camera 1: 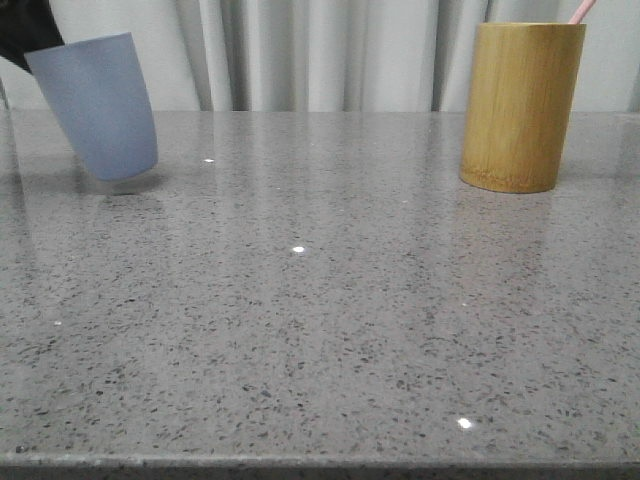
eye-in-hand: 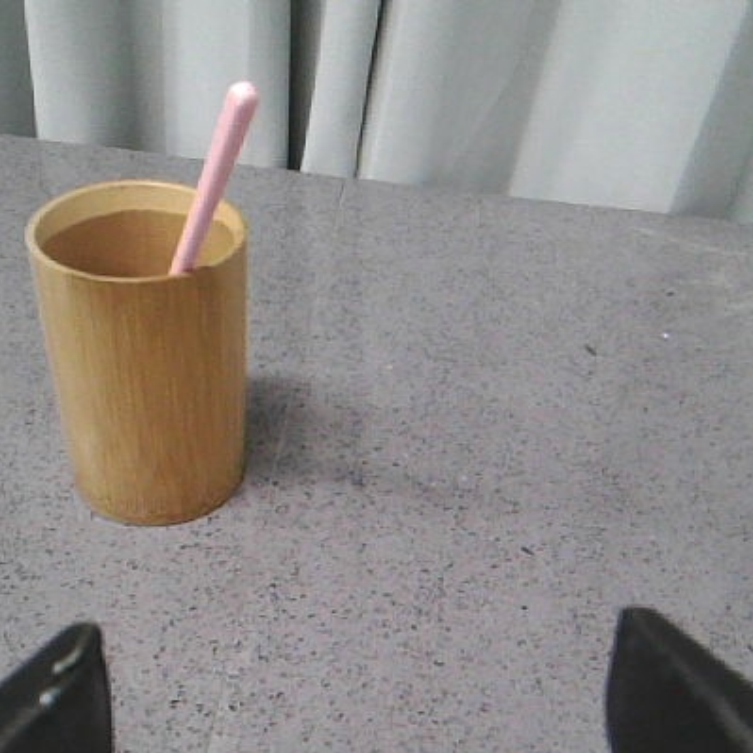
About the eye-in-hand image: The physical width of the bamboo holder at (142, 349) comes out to 76 millimeters.
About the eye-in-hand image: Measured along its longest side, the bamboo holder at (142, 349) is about 144 millimeters.
